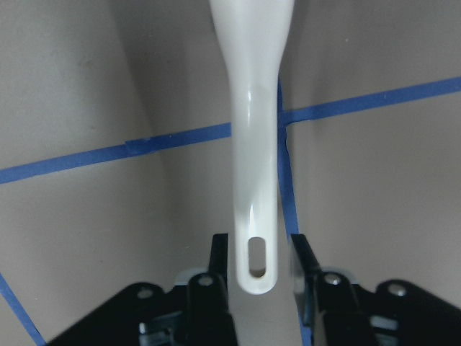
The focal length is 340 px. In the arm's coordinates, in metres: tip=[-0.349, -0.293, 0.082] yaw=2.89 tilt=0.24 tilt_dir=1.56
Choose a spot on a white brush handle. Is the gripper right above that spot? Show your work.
White brush handle: at (252, 27)
Where the gripper would land: (255, 221)
Gap right in the picture ≈ -0.001 m
Gap up in the picture ≈ 0.098 m
Picture right, in the arm's axes = (cos(yaw), sin(yaw)) = (cos(2.89), sin(2.89)) = (-0.969, 0.249)
Picture up, in the arm's axes = (-sin(yaw), cos(yaw)) = (-0.249, -0.969)
Move = gap right × picture right + gap up × picture up = -0.001 × (-0.969, 0.249) + 0.098 × (-0.249, -0.969) = (-0.023, -0.095) m
Goal = tip + move = (-0.349, -0.293) + (-0.023, -0.095) = (-0.372, -0.388) m
Length of the move = √((-0.023)² + (-0.095)²) = 0.098 m
Lined up (within 0.02 m)? 0.098 ≥ 0.02, so no
